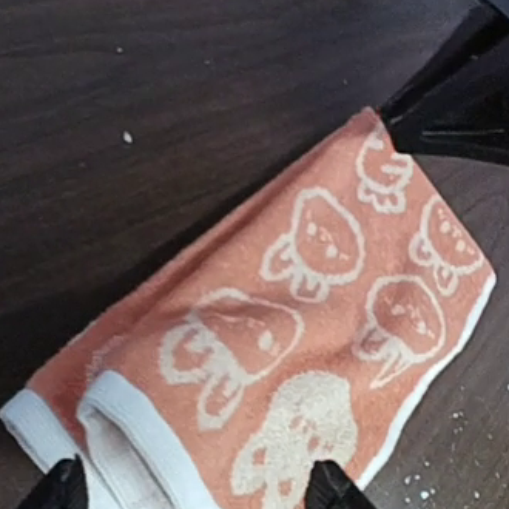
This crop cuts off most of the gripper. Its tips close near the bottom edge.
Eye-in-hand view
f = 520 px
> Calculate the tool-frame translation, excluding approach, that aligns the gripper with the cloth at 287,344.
right by 0.035 m / down by 0.040 m
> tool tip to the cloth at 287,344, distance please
0.111 m
